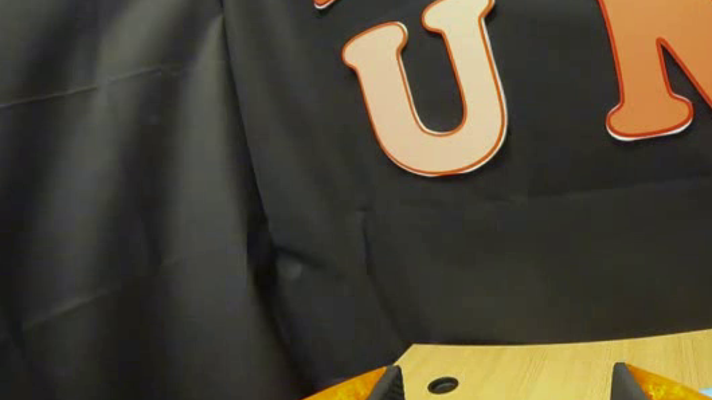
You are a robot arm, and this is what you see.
**Which one is farther, camera-wise: the point at (x=225, y=195) or the point at (x=449, y=3)?**
point at (x=225, y=195)

**So how far away from us is the point at (x=585, y=377) in this picture? I need it in centimeters.**
52.5

**Give me the direct distance from the point at (x=398, y=149) to the point at (x=449, y=3). I need it in centimeters.**
28.9

